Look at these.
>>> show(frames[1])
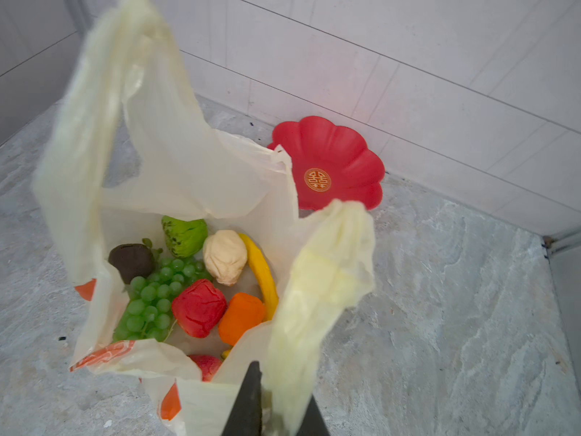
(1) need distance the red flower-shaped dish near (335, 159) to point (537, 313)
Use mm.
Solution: about 490 mm
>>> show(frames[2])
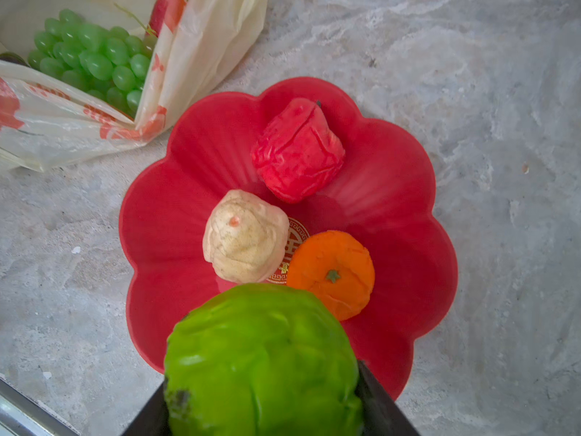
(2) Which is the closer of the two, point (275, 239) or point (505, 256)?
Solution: point (275, 239)
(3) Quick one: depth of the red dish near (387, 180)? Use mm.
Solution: about 220 mm
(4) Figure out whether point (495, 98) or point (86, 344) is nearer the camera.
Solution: point (86, 344)
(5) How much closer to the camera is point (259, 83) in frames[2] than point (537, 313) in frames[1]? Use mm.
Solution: 243 mm
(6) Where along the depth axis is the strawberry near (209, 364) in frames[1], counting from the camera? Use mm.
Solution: about 310 mm
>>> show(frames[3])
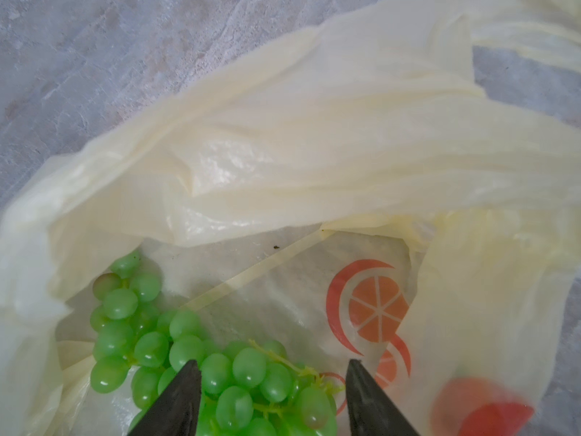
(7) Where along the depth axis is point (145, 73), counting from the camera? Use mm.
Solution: about 198 mm
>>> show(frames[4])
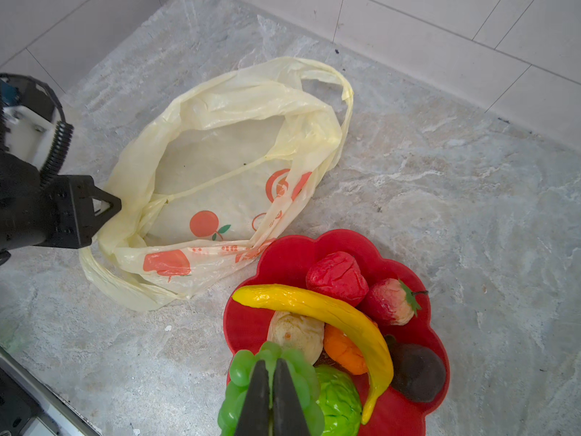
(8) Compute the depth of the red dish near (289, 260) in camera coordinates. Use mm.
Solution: about 324 mm
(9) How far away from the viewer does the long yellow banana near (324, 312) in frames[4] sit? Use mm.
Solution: about 255 mm
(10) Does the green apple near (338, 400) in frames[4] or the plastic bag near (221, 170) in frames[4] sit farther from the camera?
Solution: the plastic bag
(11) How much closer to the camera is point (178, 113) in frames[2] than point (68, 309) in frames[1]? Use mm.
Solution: 124 mm
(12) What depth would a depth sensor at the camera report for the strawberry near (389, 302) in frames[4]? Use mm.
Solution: about 287 mm
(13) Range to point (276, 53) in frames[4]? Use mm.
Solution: about 516 mm
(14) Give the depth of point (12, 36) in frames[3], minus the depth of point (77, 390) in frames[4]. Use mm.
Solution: -88 mm
